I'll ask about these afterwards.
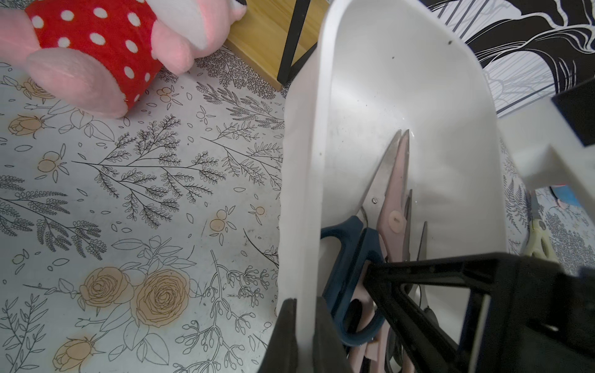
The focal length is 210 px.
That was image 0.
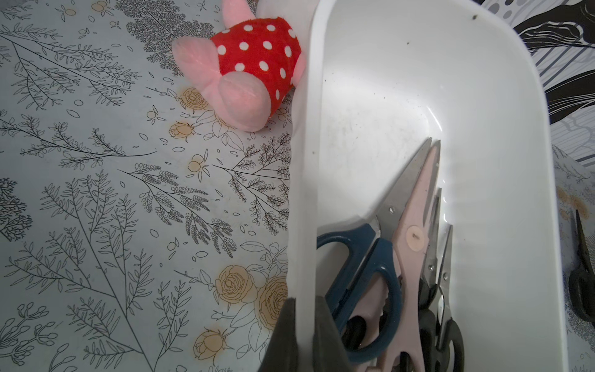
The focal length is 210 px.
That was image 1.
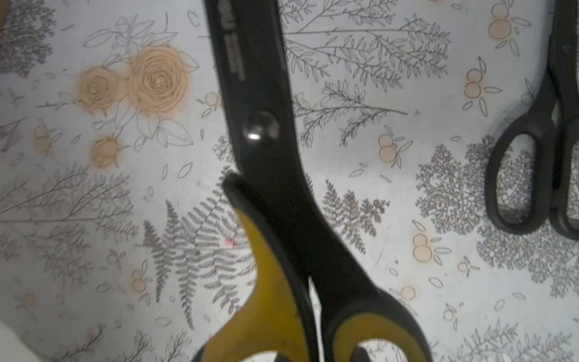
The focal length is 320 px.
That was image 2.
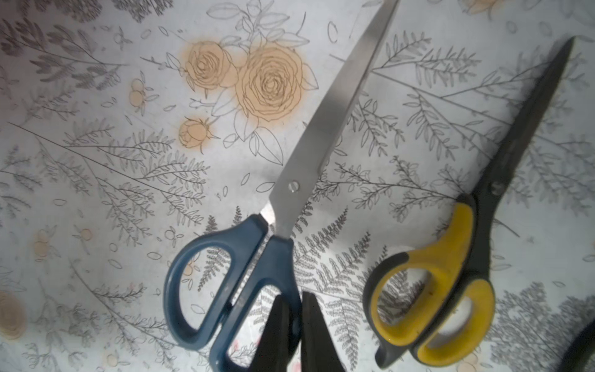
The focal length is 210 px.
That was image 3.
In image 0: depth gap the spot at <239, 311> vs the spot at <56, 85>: 5.0cm
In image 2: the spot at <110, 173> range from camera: 22.4cm
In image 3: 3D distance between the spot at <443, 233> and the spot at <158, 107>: 18.7cm
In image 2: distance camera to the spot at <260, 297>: 8.3cm
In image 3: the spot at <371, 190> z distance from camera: 12.1cm
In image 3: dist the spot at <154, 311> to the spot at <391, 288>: 16.0cm
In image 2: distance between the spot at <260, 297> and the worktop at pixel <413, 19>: 17.9cm
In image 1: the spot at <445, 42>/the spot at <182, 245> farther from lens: The spot at <182, 245>
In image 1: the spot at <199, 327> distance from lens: 15.0cm
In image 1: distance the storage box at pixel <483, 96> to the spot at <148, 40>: 30.8cm
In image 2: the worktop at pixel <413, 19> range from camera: 18.9cm
